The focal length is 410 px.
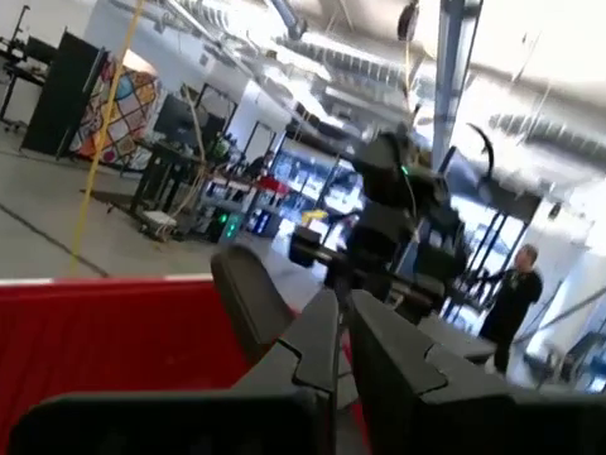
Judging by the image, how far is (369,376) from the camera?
0.276 ft

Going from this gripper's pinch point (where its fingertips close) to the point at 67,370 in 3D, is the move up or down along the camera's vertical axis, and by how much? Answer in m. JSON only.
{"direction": "down", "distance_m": 0.142}

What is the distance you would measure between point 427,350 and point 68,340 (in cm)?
47.8

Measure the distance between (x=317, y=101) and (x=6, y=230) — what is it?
4.041 meters

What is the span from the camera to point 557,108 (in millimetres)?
3549

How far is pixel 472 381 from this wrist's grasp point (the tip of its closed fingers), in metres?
0.051

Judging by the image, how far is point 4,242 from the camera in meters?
2.881

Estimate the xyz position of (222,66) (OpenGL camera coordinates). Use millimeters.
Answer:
(-1142, 2291, -5829)

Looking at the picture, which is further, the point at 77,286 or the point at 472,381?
the point at 77,286

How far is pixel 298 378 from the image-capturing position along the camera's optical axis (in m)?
0.061

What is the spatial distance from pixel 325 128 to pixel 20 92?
14.226 ft

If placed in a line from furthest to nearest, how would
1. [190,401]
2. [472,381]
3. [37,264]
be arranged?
[37,264]
[472,381]
[190,401]

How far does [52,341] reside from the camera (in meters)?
0.428

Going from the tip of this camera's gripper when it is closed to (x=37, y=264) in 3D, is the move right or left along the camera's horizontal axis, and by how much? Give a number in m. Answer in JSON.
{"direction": "left", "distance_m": 1.846}

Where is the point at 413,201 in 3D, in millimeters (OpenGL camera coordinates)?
(130, 30, -481)

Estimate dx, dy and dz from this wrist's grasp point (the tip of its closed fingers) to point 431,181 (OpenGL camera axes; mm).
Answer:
(148, 77, -397)

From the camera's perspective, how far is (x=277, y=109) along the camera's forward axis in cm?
580.1

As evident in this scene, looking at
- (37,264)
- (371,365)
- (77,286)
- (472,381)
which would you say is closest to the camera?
(472,381)

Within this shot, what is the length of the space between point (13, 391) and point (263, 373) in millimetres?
473

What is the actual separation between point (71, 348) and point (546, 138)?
4.132m

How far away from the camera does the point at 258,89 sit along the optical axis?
19.022ft

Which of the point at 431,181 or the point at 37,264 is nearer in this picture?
the point at 431,181

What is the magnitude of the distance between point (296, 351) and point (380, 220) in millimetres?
386

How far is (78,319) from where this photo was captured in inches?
17.61

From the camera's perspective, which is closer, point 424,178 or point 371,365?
point 371,365

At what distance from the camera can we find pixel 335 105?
573.0 centimetres

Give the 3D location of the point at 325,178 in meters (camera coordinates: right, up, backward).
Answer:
(0.310, 0.680, -5.755)
